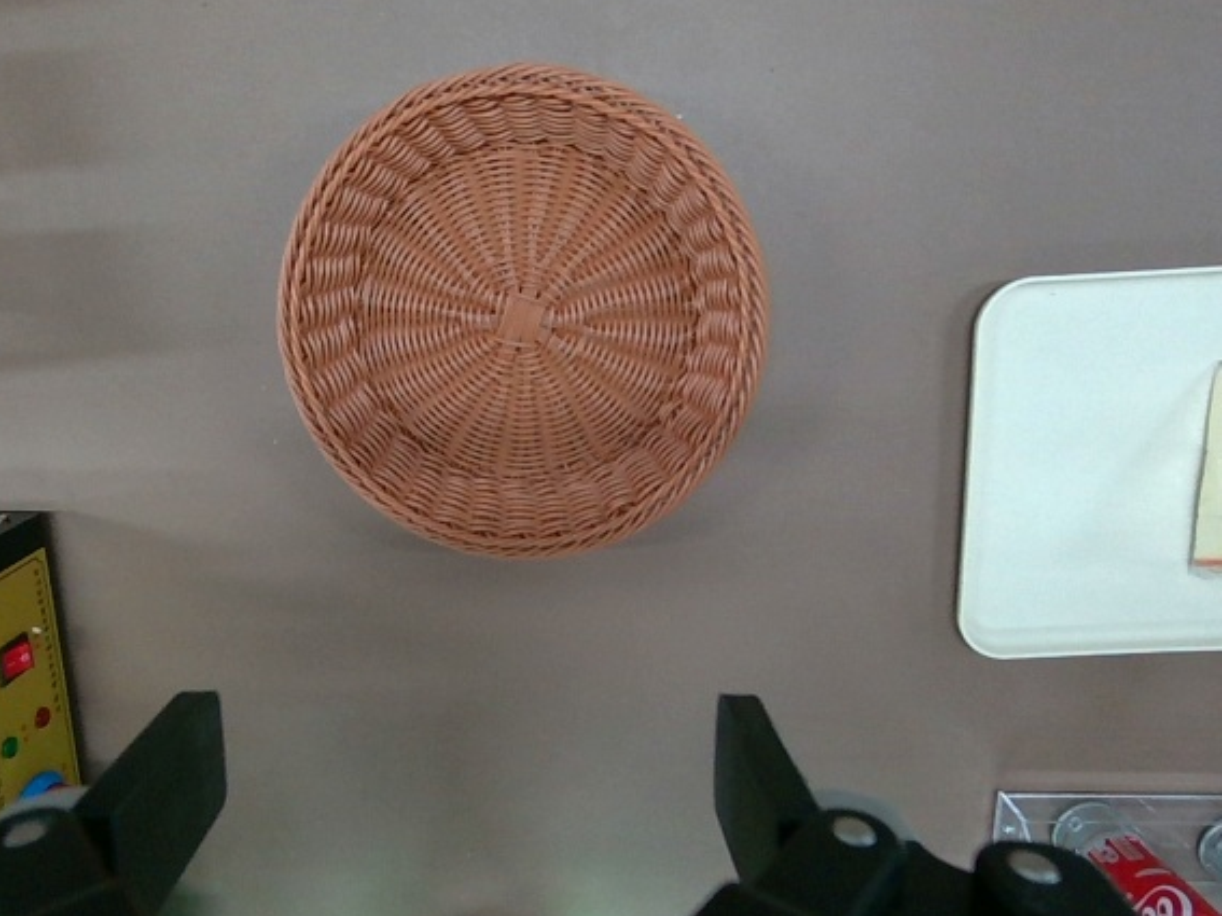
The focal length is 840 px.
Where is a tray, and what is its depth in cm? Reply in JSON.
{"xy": [1082, 470], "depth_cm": 56.1}
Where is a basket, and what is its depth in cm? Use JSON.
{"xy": [522, 307], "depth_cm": 54.0}
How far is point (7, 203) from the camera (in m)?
0.55
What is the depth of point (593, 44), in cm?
51.3
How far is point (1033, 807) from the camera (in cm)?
61.9
